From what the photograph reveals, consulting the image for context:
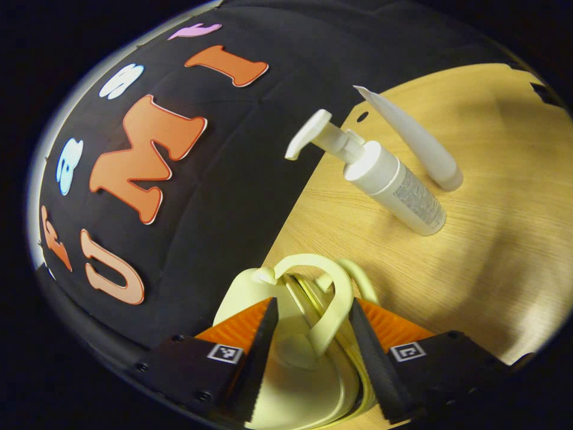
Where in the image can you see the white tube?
(416, 140)

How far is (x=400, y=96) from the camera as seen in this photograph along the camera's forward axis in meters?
0.366

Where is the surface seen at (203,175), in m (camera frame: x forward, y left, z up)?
(0.501, 0.241, 0.127)

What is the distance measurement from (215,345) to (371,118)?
62.4cm

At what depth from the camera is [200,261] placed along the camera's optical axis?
547mm

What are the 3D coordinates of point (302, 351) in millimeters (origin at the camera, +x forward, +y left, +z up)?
(96, -7, -105)

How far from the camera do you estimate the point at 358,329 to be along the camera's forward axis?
0.305 feet

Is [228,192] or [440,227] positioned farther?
[228,192]

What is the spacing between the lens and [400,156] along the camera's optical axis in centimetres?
29.3

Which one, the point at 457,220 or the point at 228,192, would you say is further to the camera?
the point at 228,192

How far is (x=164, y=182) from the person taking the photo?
45.8 cm

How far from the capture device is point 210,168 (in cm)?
50.3

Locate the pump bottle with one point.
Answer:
(387, 176)

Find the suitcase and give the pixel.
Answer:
(294,382)

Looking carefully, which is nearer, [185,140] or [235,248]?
[185,140]

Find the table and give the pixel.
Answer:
[497, 197]

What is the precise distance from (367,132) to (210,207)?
1.673ft

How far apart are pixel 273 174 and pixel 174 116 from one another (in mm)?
389

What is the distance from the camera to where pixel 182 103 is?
0.411m

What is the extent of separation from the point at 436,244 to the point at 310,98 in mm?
623

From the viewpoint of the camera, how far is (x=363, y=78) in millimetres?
537
